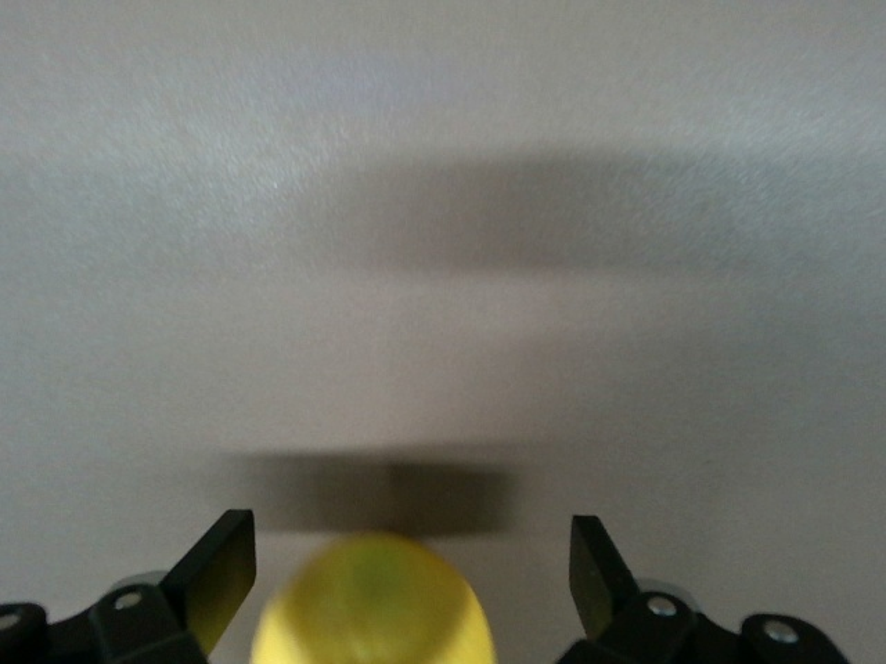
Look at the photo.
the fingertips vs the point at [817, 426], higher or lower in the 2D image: Lower.
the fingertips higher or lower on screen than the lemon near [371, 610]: Higher.
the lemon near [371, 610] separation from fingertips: 36 mm.
